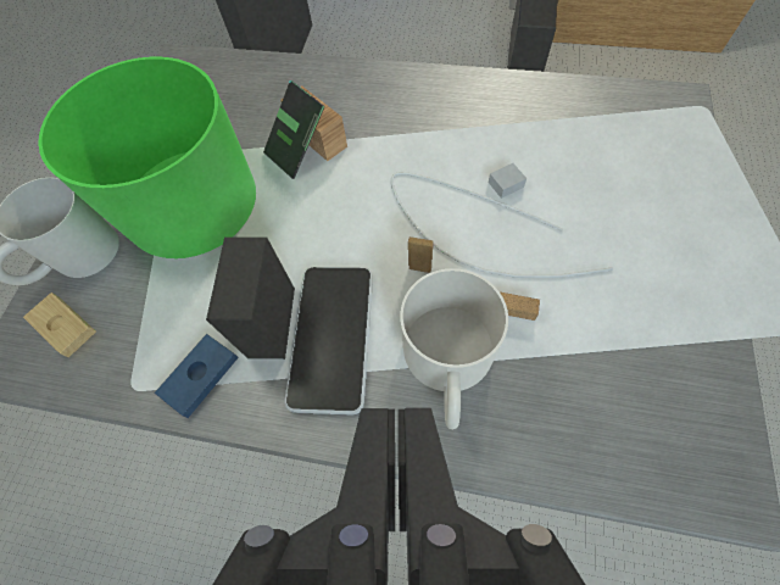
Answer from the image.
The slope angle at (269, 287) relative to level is 90 deg.
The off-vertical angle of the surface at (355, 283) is 90 deg.
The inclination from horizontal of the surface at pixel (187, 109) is 88 deg.
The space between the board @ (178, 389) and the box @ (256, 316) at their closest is 9mm.
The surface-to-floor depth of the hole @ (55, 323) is 6mm.
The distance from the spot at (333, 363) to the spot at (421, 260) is 128mm.
